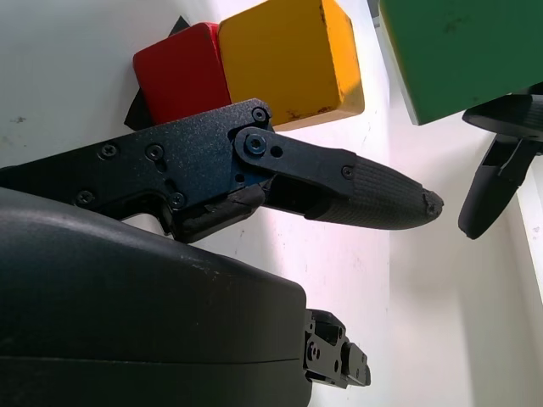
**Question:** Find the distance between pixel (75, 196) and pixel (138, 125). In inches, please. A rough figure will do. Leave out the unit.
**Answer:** 4

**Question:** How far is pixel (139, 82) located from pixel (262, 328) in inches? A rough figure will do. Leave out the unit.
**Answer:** 5

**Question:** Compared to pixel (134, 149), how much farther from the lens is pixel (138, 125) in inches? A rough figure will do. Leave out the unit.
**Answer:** 3

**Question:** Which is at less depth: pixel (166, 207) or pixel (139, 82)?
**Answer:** pixel (166, 207)

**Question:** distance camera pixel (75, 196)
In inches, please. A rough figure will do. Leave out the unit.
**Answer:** 3

